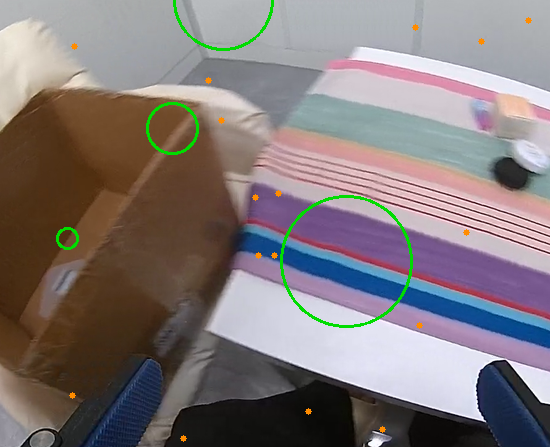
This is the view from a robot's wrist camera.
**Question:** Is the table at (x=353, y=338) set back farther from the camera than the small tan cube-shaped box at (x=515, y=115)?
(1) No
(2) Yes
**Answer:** (1)

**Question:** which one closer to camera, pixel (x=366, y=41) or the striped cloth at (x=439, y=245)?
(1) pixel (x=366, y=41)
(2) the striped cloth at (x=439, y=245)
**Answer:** (2)

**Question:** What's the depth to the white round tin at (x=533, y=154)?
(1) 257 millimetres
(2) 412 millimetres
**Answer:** (2)

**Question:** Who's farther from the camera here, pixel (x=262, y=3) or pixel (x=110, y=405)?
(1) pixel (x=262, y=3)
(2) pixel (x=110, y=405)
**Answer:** (1)

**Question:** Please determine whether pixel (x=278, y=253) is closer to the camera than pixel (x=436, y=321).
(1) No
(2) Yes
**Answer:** (1)

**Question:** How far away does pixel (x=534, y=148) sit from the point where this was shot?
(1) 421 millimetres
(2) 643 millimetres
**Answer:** (1)

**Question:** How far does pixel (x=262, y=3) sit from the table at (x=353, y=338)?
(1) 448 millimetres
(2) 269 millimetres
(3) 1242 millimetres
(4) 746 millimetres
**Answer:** (3)

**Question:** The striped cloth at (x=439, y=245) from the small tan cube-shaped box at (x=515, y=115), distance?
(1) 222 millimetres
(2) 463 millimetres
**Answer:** (1)

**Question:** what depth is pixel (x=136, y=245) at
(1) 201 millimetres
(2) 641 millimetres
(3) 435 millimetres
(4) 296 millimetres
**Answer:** (4)

